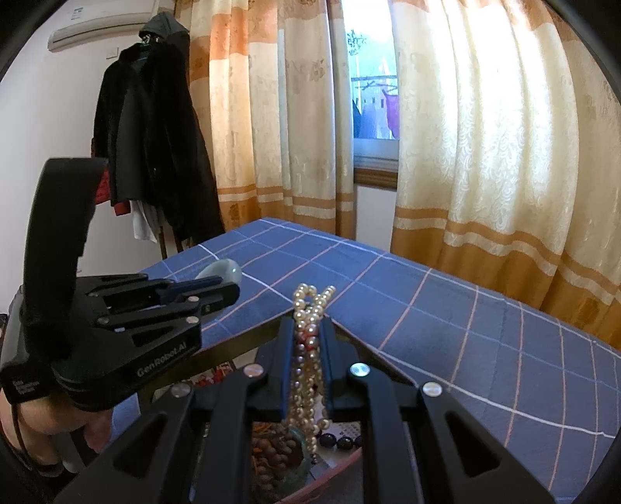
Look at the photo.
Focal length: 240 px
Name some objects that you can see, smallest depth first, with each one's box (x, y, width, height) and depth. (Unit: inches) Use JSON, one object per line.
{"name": "black bead bracelet", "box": [318, 433, 44, 18], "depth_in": 5.9}
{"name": "open jewelry box", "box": [138, 317, 273, 187], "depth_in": 8.8}
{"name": "black coat", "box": [94, 37, 130, 206], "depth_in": 26.2}
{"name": "beige curtain", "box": [176, 0, 178, 238], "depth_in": 28.9}

